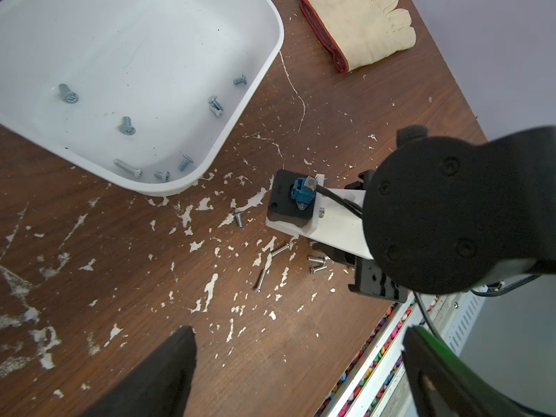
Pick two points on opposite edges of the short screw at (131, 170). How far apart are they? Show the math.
Actual size ≈ 2.6 cm
Opposite edges: (114, 162), (141, 175)
Apparent size = √((141 - 114)² + (175 - 162)²) = 30 px
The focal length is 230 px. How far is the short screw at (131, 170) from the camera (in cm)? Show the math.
Depth = focal length × actual size / apparent size = 230 × 2.6 / 30 = 19.9 cm
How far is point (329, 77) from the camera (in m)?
0.37
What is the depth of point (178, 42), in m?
0.27
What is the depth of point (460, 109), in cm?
52.7
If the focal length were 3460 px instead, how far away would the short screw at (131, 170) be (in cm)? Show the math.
Depth = focal length × actual size / apparent size = 3460 × 2.6 / 30 = 299.9 cm
